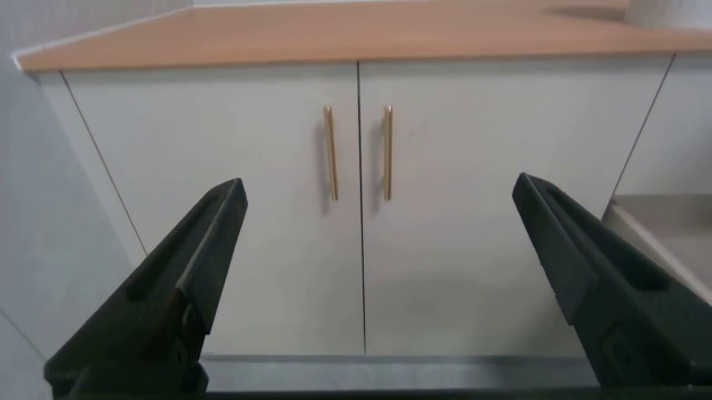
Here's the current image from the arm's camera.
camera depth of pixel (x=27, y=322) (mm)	484
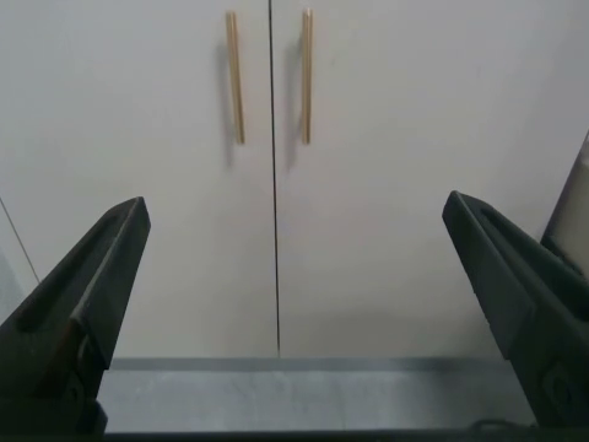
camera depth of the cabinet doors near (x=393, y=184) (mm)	563
